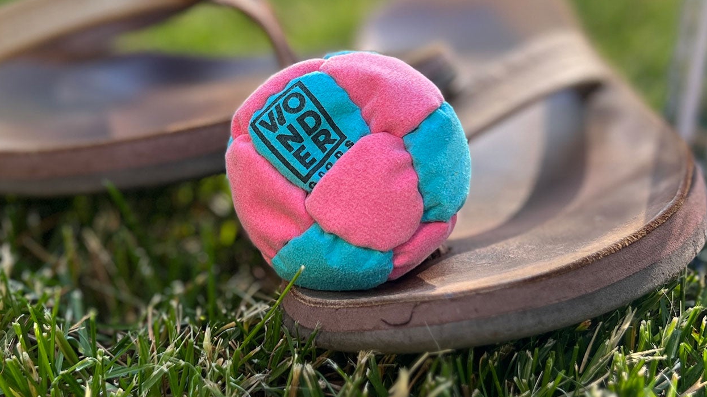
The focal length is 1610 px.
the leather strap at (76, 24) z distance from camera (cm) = 45.3
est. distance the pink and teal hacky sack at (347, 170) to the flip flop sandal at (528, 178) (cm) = 9.8
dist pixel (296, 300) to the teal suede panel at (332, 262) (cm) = 1.3
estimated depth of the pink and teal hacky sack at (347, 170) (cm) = 37.0
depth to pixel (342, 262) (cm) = 36.9
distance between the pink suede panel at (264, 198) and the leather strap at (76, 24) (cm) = 10.6
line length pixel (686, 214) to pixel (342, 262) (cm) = 8.8
